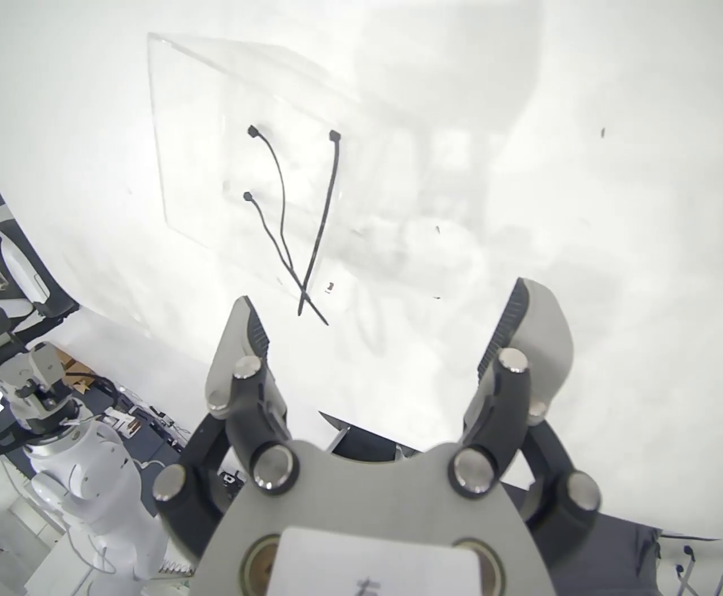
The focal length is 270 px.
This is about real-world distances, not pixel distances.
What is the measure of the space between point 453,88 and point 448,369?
0.177m

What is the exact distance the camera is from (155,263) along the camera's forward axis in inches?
10.05

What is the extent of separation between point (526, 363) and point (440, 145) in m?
0.097

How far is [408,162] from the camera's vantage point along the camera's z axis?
128 mm

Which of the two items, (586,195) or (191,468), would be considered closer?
(191,468)

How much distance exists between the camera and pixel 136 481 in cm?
41.0

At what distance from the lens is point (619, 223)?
11.4cm

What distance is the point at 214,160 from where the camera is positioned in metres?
0.163

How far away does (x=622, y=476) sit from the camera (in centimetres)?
21.7

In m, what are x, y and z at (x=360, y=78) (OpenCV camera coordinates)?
(-0.004, -0.091, 0.113)

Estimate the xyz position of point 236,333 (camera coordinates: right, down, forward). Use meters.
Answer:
(-0.042, 0.015, 0.084)

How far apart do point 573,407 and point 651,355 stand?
0.215 ft

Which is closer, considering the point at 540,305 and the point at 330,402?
the point at 540,305

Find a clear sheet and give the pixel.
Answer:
(186, 141)

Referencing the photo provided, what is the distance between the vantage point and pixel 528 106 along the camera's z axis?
10.1cm

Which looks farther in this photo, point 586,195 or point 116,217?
point 116,217

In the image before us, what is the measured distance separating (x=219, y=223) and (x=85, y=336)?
14.085 ft

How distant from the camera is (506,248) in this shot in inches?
5.40
